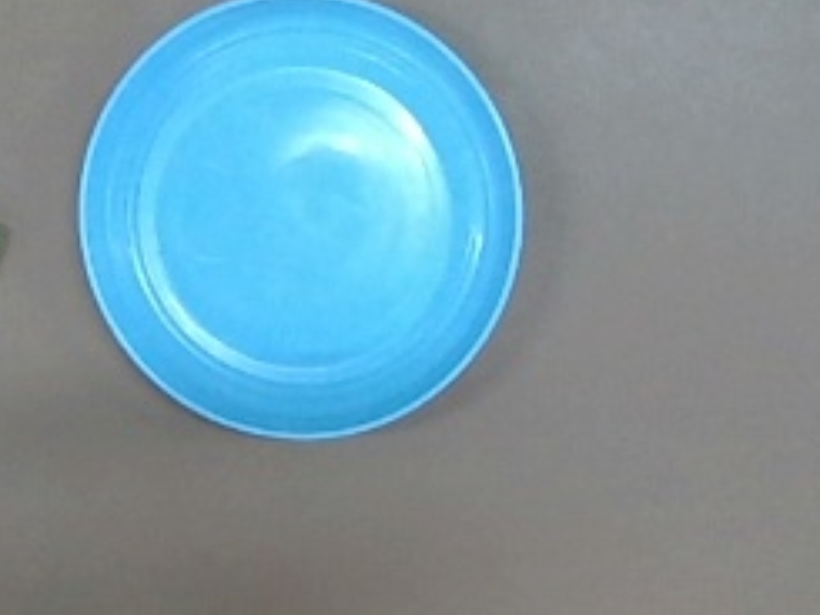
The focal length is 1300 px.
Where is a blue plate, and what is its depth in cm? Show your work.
Position in the image: (299, 215)
Edge pixels: (75, 215), (527, 215)
Apparent size = 527 − 75 = 452 px
Actual size ≈ 20.1 cm
Depth = focal length × actual size / apparent size = 1300 × 20.1 / 452 = 57.8 cm
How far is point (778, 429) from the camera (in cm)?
61.0
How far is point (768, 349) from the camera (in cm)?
60.3
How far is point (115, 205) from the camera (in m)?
0.588
